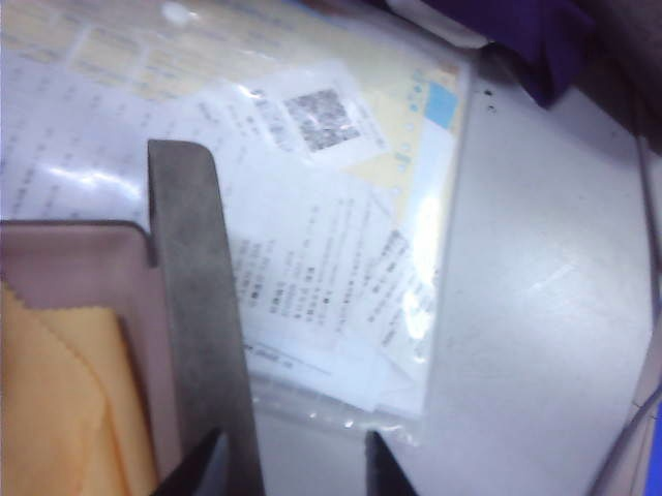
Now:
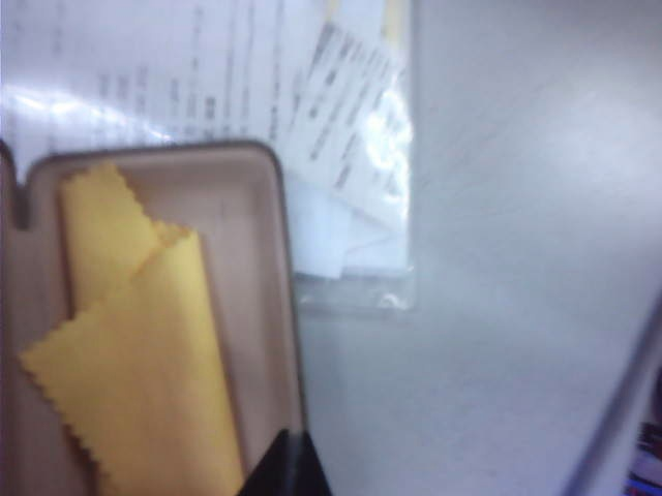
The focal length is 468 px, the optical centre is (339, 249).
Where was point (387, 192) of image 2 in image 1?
[416, 354]
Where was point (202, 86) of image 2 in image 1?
[307, 259]
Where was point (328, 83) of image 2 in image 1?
[389, 270]
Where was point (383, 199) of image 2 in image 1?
[412, 359]
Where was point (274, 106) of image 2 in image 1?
[351, 280]
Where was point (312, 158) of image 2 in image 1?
[370, 321]
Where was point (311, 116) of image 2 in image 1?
[374, 291]
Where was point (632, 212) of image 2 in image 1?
[581, 400]
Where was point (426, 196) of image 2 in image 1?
[441, 362]
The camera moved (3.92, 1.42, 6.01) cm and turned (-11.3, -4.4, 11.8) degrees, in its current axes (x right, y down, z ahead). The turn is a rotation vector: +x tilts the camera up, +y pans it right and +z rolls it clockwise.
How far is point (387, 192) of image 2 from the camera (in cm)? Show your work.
In image 1: (416, 354)
Lens distortion: small
Without the rotation = (416, 354) rotated by (11.3, 4.4, -11.8) degrees = (462, 240)
Disparity in x = 462 - 387 = 75 px
Pixels from centre = 462 - 339 = 123 px
Depth = (focal length × move right - pixels from centre × move ahead) / disparity = (468 × 3.92 - 123 × 6.01) / 75 = (1834.56 - 739.23) / 75 = 1095.33 / 75 = 14.6 cm
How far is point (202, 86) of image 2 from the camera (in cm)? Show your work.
In image 1: (307, 259)
Lens distortion: small
Without the rotation = (307, 259) rotated by (11.3, 4.4, -11.8) degrees = (336, 169)
Disparity in x = 336 - 202 = 134 px
Pixels from centre = 336 - 339 = -3 px
Depth = (focal length × move right - pixels from centre × move ahead) / disparity = (468 × 3.92 - (-3) × 6.01) / 134 = (1834.56 - (-18.03)) / 134 = 1852.59 / 134 = 13.8 cm
